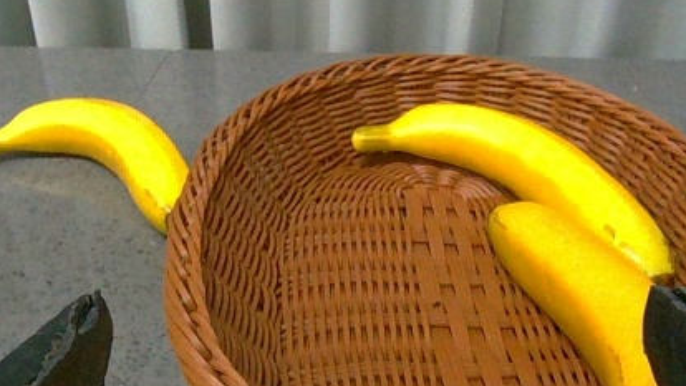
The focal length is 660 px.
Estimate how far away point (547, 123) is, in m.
0.40
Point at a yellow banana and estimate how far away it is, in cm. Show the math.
Position in the image: (496, 143)
Endpoints: (400, 116), (659, 228)
Size in the image = √((659 − 400)² + (228 − 116)²) = 282 px
Actual size ≈ 16.1 cm
Depth = focal length × actual size / size in the image = 660 × 16.1 / 282 = 37.7 cm
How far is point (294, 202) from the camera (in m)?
0.38
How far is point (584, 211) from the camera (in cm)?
32.1
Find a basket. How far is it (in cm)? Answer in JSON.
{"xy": [357, 340], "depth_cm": 29.2}
